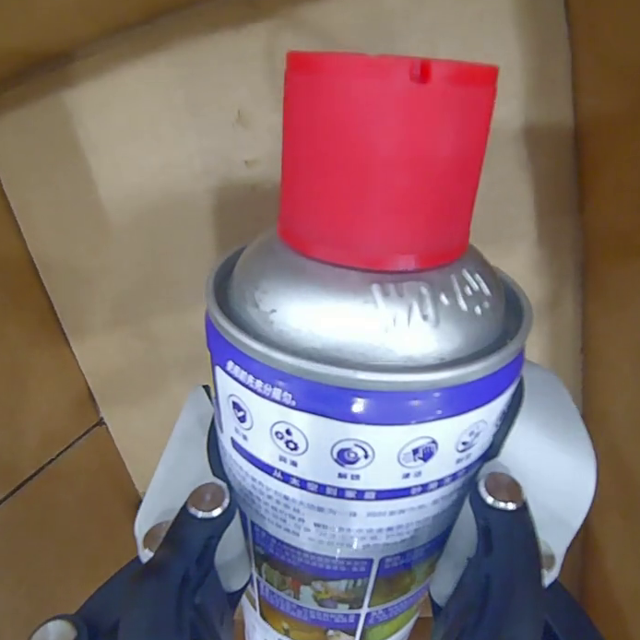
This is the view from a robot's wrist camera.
The real width of the red plastic cap located at (386, 168) is roughly 3.2 centimeters.
Measured from the camera, the red plastic cap located at (386, 168) is 6.3 centimeters away.
The spray can located at (363, 352) has a depth from the camera of 6.8 centimeters.
